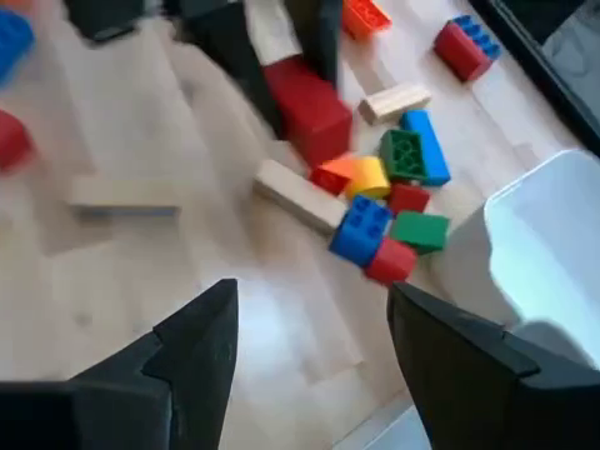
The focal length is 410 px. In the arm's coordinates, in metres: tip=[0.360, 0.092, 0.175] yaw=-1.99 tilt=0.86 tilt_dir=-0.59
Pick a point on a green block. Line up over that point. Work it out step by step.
Green block: at (418, 230)
Where the gripper would land: (239, 381)
Error right in the image ≈ 0.137 m
Error up in the image ≈ 0.116 m
Image right, in the arm's axes = (cos(yaw), sin(yaw)) = (cos(-1.99), sin(-1.99)) = (-0.407, -0.913)
Image up, in the arm's axes = (-sin(yaw), cos(yaw)) = (0.913, -0.407)
Move = error right * image right + error up * image up = 0.137 * (-0.407, -0.913) + 0.116 * (0.913, -0.407) = (0.050, -0.172) m
Goal = tip + move = (0.360, 0.092) + (0.050, -0.172) = (0.410, -0.080) m
Length of the move = sqrt(0.050^2 + (-0.172)^2) = 0.179 m
Lined up to begin with (within 0.02 m)? 0.179 >= 0.02, so no
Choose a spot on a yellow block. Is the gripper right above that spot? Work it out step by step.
Yellow block: at (370, 181)
Where the gripper would land: (239, 381)
Error right in the image ≈ 0.098 m
Error up in the image ≈ 0.155 m
Image right, in the arm's axes = (cos(yaw), sin(yaw)) = (cos(-1.99), sin(-1.99)) = (-0.407, -0.913)
Image up, in the arm's axes = (-sin(yaw), cos(yaw)) = (0.913, -0.407)
Move = error right * image right + error up * image up = 0.098 * (-0.407, -0.913) + 0.155 * (0.913, -0.407) = (0.102, -0.153) m
Goal = tip + move = (0.360, 0.092) + (0.102, -0.153) = (0.462, -0.061) m
Length of the move = sqrt(0.102^2 + (-0.153)^2) = 0.184 m
Lined up (within 0.02 m)? 0.184 >= 0.02, so no
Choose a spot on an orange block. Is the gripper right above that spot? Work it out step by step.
Orange block: at (365, 20)
Where the gripper would land: (239, 381)
Error right in the image ≈ 0.112 m
Error up in the image ≈ 0.354 m
Image right, in the arm's axes = (cos(yaw), sin(yaw)) = (cos(-1.99), sin(-1.99)) = (-0.407, -0.913)
Image up, in the arm's axes = (-sin(yaw), cos(yaw)) = (0.913, -0.407)
Move = error right * image right + error up * image up = 0.112 * (-0.407, -0.913) + 0.354 * (0.913, -0.407) = (0.278, -0.246) m
Goal = tip + move = (0.360, 0.092) + (0.278, -0.246) = (0.638, -0.154) m
Length of the move = sqrt(0.278^2 + (-0.246)^2) = 0.371 m
Lined up (within 0.02 m)? 0.371 >= 0.02, so no
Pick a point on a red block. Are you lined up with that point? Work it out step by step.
Red block: at (318, 118)
Where the gripper would land: (239, 381)
Error right in the image ≈ 0.020 m
Error up in the image ≈ 0.113 m
Image right, in the arm's axes = (cos(yaw), sin(yaw)) = (cos(-1.99), sin(-1.99)) = (-0.407, -0.913)
Image up, in the arm's axes = (-sin(yaw), cos(yaw)) = (0.913, -0.407)
Move = error right * image right + error up * image up = 0.020 * (-0.407, -0.913) + 0.113 * (0.913, -0.407) = (0.095, -0.064) m
Goal = tip + move = (0.360, 0.092) + (0.095, -0.064) = (0.455, 0.028) m
Length of the move = sqrt(0.095^2 + (-0.064)^2) = 0.115 m
Lined up (within 0.02 m)? 0.115 >= 0.02, so no
